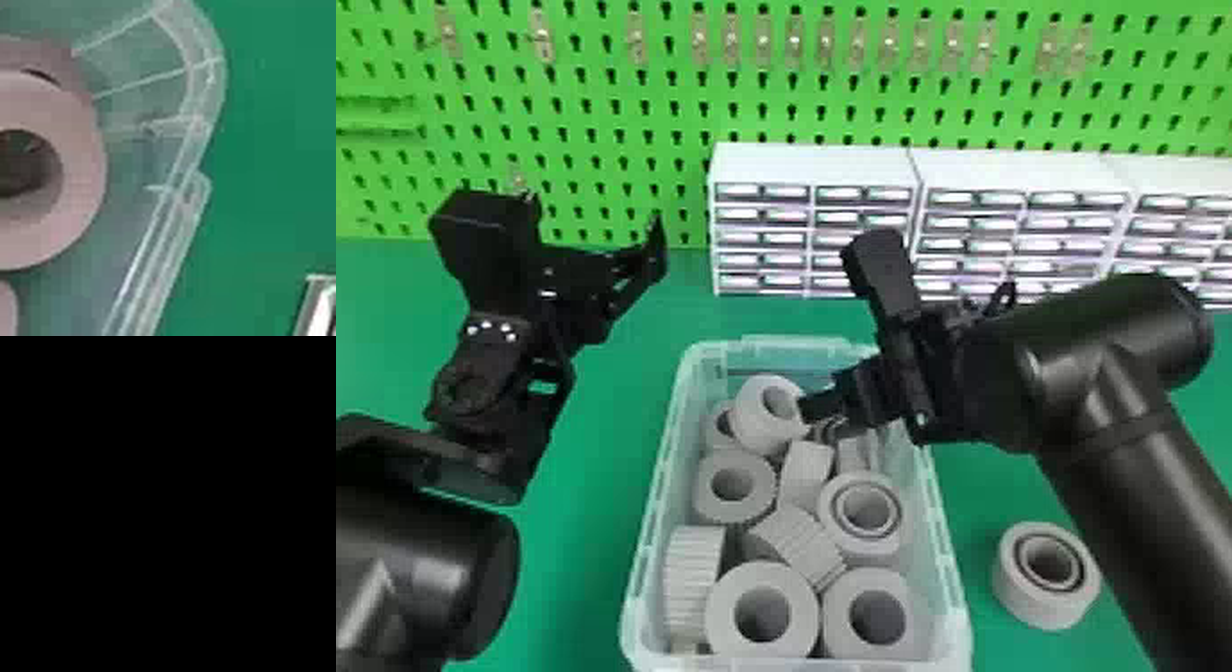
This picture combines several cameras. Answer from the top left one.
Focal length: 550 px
<question>Estimate how far from the lens the spot at <171, 1> is.
a: 20.3 cm
b: 14.4 cm
c: 28.6 cm</question>
<answer>c</answer>
<question>Is the spot at <235, 67> nearer to the point the photo was taken from than the spot at <105, 49>?
a: No
b: Yes</question>
<answer>a</answer>
<question>Find the distance between the spot at <171, 1> and the spot at <301, 49>.
a: 18.2 cm
b: 34.6 cm
c: 65.7 cm</question>
<answer>b</answer>
<question>How much distance separates the camera from the spot at <301, 49>?
a: 287.0 cm
b: 60.0 cm
c: 170.3 cm
d: 101.1 cm</question>
<answer>b</answer>
<question>What distance separates the spot at <179, 177> from the camera?
a: 28.2 cm
b: 43.7 cm
c: 67.6 cm
d: 18.2 cm</question>
<answer>a</answer>
<question>Would the spot at <1, 62> be more than 20 cm from the camera in this shot?
a: No
b: Yes</question>
<answer>b</answer>
